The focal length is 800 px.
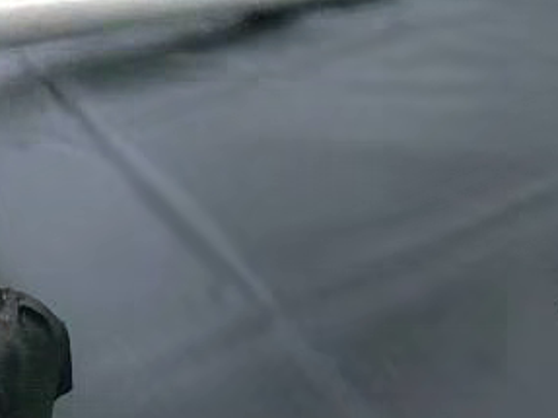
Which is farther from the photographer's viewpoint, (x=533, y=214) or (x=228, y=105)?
(x=228, y=105)

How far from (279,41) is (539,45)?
0.18 meters

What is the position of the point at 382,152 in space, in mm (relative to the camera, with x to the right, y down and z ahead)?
(53, -29, 419)

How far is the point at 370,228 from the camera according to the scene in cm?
35.5

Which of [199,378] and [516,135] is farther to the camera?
[516,135]

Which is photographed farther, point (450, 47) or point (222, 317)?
point (450, 47)

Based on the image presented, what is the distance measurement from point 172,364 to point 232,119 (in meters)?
0.21

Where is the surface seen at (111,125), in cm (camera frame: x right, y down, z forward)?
(-10.0, -5.0, 47.7)

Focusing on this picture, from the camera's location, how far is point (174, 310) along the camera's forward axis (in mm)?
320

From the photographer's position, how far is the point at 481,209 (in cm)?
36.2

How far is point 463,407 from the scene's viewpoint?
0.26 m

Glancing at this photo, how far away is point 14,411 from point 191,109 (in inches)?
16.25

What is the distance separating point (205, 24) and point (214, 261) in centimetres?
31.1

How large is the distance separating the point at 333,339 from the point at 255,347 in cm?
2.9

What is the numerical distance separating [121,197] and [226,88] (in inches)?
5.30

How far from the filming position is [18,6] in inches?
21.27

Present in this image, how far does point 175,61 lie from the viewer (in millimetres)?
556

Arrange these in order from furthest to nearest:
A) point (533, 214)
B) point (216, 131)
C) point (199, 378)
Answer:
point (216, 131)
point (533, 214)
point (199, 378)

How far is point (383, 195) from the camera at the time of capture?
380 mm

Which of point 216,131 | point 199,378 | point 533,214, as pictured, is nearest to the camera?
point 199,378

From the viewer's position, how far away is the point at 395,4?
629 millimetres

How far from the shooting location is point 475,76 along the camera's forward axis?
0.49m

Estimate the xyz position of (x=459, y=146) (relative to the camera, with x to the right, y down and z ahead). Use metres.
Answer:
(0.093, -0.032, 0.417)
